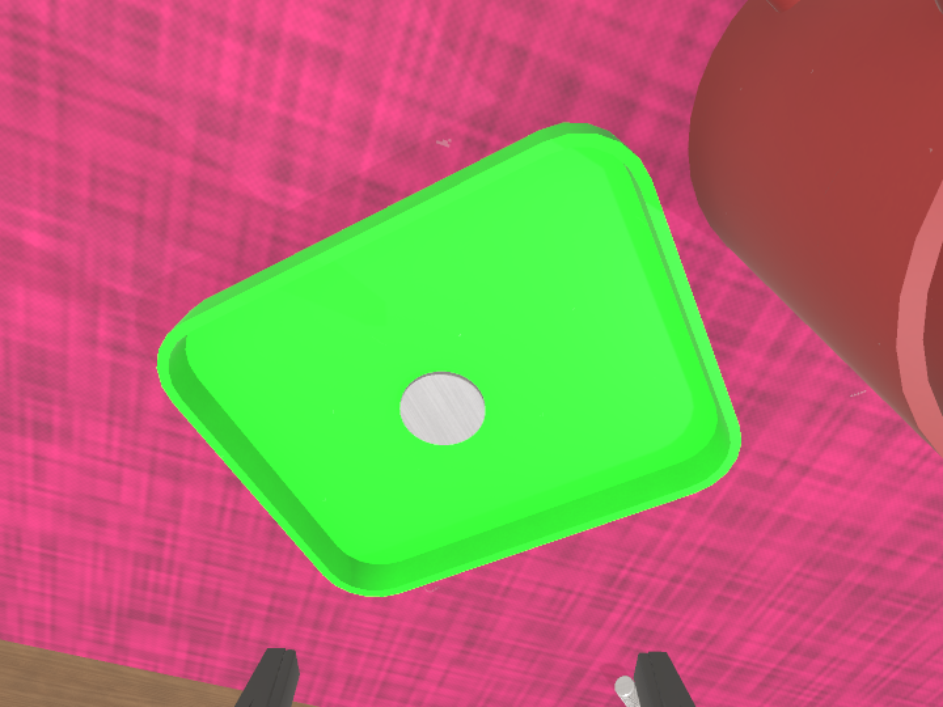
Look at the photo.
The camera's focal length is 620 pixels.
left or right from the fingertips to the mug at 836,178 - right
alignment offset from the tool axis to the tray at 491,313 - right 1 cm and up 3 cm
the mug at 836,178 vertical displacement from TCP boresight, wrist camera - up 8 cm
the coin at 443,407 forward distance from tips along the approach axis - 8 cm
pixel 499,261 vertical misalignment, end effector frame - up 5 cm
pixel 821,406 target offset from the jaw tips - right 10 cm, up 0 cm and forward 8 cm
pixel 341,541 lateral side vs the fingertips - left
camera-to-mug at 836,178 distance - 8 cm
